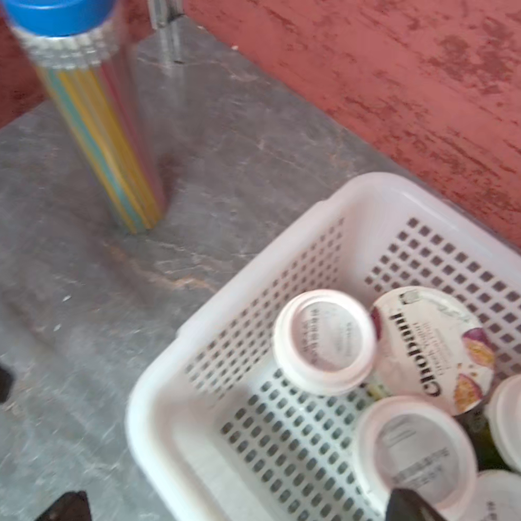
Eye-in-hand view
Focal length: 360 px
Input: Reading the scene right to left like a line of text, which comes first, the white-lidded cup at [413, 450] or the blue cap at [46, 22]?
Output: the white-lidded cup
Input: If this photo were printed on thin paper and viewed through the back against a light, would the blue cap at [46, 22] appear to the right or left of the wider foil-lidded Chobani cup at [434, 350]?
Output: right
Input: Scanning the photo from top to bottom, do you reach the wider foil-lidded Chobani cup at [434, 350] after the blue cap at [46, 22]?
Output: yes
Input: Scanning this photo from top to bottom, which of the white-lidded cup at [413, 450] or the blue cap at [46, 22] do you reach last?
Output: the white-lidded cup
